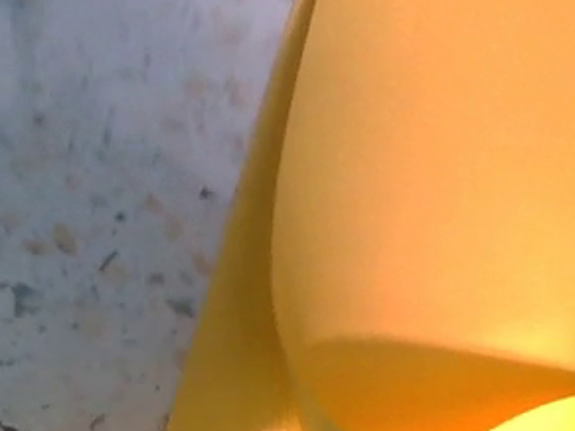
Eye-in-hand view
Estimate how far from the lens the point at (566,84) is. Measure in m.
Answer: 0.102
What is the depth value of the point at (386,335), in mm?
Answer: 103
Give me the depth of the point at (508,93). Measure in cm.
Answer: 9.8
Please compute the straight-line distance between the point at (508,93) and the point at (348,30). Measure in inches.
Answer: 1.0
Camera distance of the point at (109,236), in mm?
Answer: 82
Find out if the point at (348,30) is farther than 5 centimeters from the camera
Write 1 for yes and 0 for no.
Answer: 1
